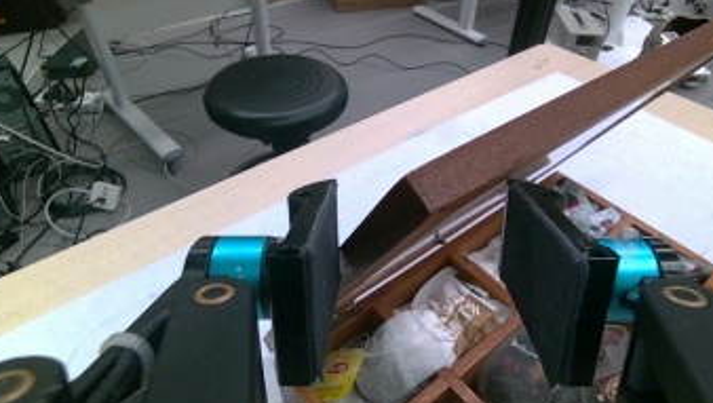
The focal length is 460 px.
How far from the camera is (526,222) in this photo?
0.096m

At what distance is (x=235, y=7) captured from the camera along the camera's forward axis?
1.763 meters

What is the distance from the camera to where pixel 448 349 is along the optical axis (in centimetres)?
23.7

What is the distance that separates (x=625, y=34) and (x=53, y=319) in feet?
8.346

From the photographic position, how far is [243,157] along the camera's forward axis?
1540 millimetres

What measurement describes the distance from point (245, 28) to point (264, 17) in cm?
65.5

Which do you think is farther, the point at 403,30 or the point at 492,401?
the point at 403,30

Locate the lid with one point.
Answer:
(568,127)

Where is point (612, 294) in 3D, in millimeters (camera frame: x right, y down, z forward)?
(43, 16, 74)

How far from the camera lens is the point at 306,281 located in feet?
0.262

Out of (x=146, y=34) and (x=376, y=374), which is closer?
(x=376, y=374)

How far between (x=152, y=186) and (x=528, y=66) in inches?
46.25

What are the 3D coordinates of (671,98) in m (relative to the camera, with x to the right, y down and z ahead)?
(0.414, -0.136, 0.577)

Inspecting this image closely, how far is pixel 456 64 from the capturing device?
81.16 inches

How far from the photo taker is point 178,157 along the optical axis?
1.483 meters

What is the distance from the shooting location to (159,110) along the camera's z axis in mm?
1743

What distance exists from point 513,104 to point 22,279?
0.510 metres

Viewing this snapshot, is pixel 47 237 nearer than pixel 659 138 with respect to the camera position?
No
